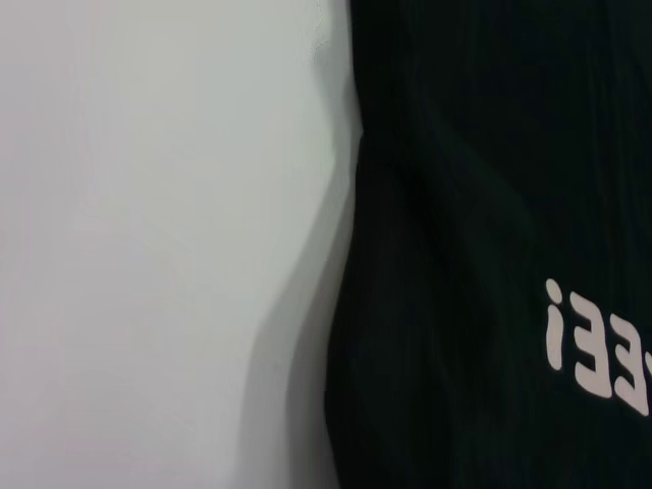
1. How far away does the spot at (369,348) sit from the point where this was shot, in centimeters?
The spot at (369,348) sits about 22.3 cm away.
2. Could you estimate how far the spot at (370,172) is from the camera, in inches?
Looks like 10.3 in.
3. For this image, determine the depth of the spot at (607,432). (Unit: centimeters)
Roughly 31.6 cm.
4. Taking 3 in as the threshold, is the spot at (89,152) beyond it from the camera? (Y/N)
Y.
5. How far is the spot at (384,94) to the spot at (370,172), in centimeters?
Somewhere around 3.6 cm.
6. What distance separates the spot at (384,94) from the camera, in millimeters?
It's 269 mm away.
